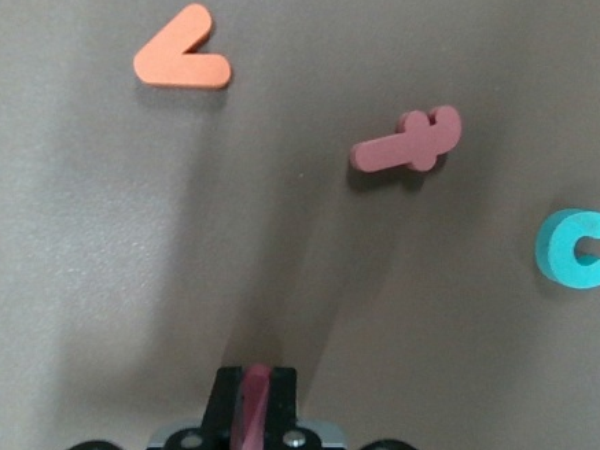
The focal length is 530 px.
Work out how far the spot at pixel (47, 436) is from the camera's viewpoint.
Options: 26 centimeters | 9 centimeters | 15 centimeters | 5 centimeters
Answer: 15 centimeters
Distance of the spot at pixel (242, 301) relative to the spot at pixel (47, 436)?
Options: 7 centimeters | 1 centimeter | 3 centimeters
Answer: 7 centimeters
What is the distance between the spot at pixel (592, 303) and the spot at pixel (257, 136), measured point to point?
Options: 7 centimeters | 12 centimeters | 3 centimeters | 4 centimeters
Answer: 12 centimeters
Which is at a greater distance from the camera, the spot at pixel (563, 132) or the spot at pixel (161, 13)?
Options: the spot at pixel (563, 132) | the spot at pixel (161, 13)
Answer: the spot at pixel (563, 132)
Check whether the distance from the camera to the spot at pixel (257, 136) is below 8 centimeters.
Options: Yes | No
Answer: No
What's the as-the-crow-flies distance from the spot at pixel (161, 13) to the spot at pixel (532, 157)?
Options: 12 centimeters | 6 centimeters | 3 centimeters
Answer: 12 centimeters
